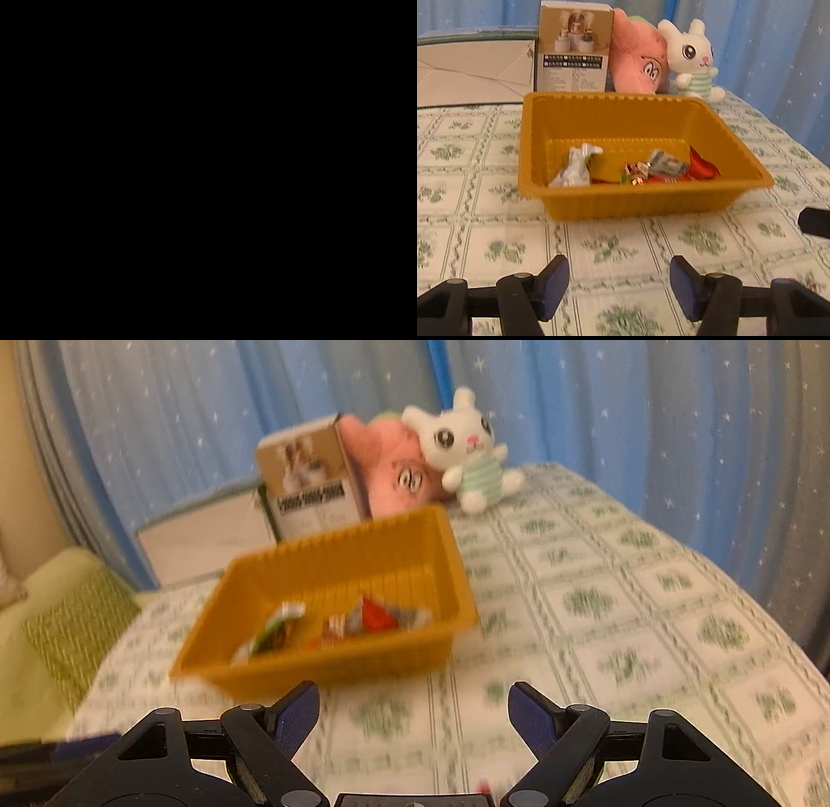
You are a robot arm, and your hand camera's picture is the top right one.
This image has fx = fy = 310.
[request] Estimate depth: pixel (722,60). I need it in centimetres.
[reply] 81.0 cm, roughly.
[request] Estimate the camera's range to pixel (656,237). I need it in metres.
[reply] It's roughly 0.314 m from the lens.
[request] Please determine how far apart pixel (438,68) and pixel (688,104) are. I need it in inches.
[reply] Roughly 17.3 in in a straight line.
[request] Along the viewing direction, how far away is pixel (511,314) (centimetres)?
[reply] Somewhere near 7.1 cm.
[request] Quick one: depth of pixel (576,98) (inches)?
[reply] Somewhere near 16.6 in.
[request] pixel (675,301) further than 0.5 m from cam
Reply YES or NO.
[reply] NO.
